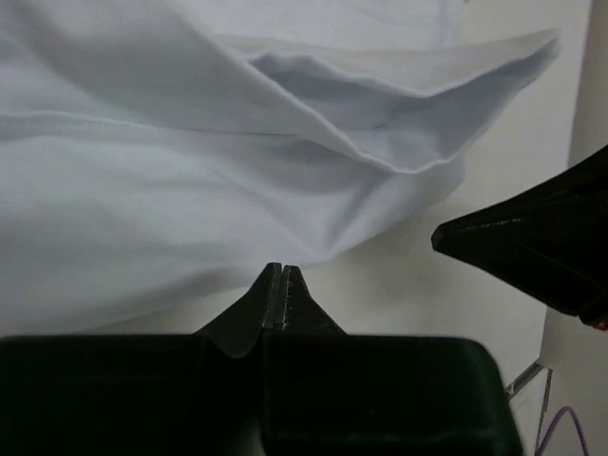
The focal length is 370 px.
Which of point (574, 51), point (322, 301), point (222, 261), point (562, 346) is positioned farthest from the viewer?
point (562, 346)

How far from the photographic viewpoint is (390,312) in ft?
1.047

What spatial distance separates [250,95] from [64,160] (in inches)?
3.48

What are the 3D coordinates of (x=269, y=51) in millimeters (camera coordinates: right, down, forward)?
(-14, -90, 187)

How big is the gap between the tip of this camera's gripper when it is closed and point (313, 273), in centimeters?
10.1

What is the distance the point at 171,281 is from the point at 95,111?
83 mm

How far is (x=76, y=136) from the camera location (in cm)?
15.1

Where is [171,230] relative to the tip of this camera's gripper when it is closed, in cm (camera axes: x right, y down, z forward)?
(-5.5, -1.7, 3.0)

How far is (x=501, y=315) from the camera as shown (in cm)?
50.3

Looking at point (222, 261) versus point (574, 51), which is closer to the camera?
point (222, 261)

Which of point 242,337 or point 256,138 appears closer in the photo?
point 242,337

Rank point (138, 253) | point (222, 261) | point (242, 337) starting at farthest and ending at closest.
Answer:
point (222, 261), point (138, 253), point (242, 337)

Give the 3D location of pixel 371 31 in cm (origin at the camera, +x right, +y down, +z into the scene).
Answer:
(5.0, -13.4, 24.8)

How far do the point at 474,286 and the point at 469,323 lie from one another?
0.151ft

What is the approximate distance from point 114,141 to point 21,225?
50mm

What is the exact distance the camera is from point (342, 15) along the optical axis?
0.751ft

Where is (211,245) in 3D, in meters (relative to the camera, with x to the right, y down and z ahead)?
(-0.045, 0.007, 0.195)

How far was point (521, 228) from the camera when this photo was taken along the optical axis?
0.641 ft

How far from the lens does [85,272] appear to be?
0.158 metres

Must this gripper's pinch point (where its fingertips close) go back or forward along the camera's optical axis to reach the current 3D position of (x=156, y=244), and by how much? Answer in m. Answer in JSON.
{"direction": "forward", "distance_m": 0.026}

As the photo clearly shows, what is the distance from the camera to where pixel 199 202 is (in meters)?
0.190

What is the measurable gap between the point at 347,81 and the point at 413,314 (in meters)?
0.227

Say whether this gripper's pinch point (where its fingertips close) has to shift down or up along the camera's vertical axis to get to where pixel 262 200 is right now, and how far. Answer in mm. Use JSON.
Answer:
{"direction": "up", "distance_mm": 34}

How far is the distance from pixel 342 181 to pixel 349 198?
12 millimetres

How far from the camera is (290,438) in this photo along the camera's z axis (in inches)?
1.10

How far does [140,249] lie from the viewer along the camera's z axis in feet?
0.563
